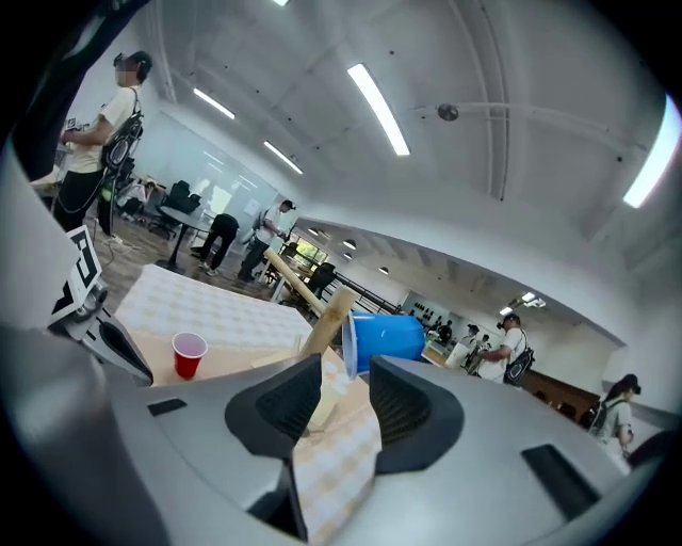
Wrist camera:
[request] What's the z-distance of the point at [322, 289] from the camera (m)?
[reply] It's 3.045 meters away.
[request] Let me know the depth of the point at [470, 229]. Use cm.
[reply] It's 217.7 centimeters away.
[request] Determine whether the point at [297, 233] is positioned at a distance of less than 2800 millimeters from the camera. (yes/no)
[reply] No
